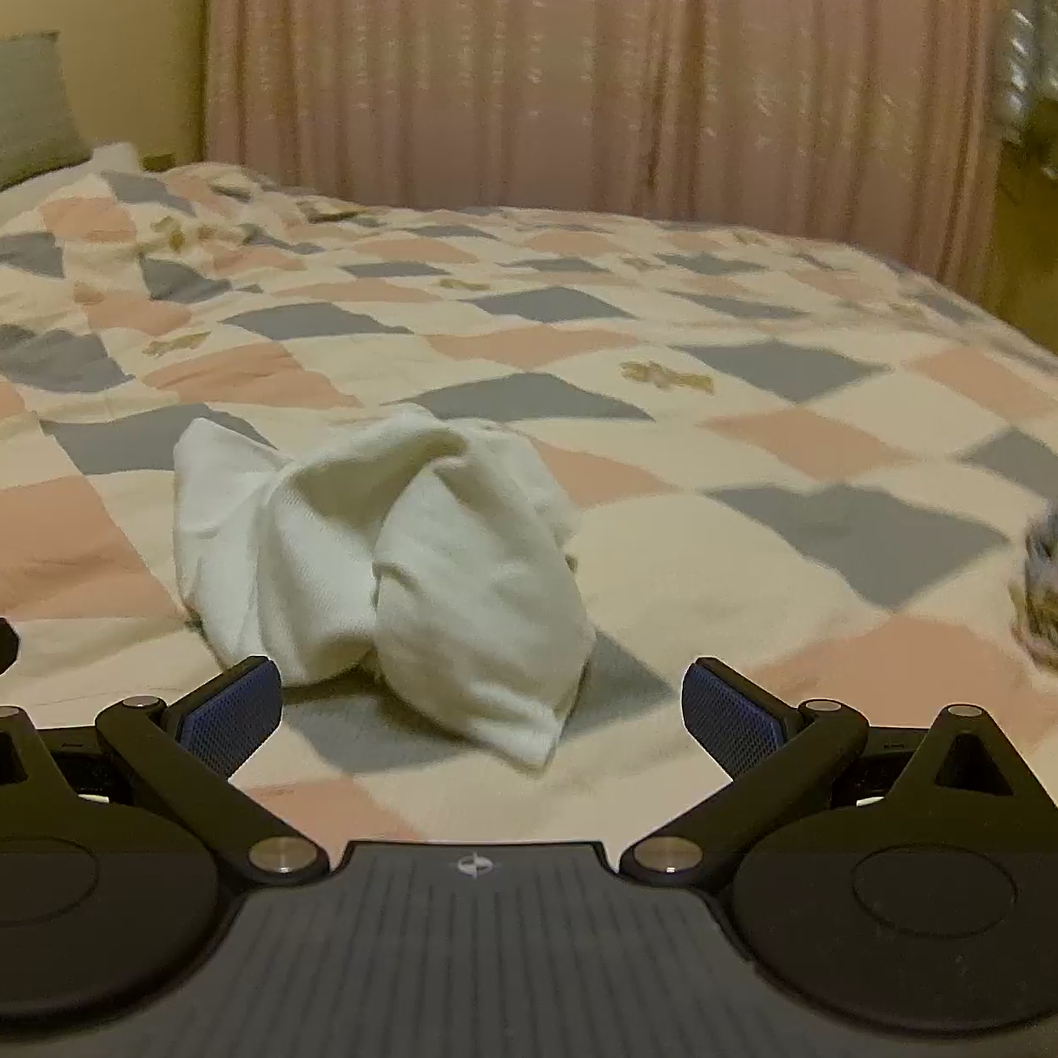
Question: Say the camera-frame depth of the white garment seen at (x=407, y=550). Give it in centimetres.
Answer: 24.0 cm

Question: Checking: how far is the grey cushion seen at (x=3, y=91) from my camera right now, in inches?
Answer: 33.7 in

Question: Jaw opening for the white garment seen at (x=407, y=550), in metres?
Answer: 0.108 m

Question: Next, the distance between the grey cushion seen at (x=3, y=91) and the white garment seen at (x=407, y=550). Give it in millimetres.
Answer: 1487 mm

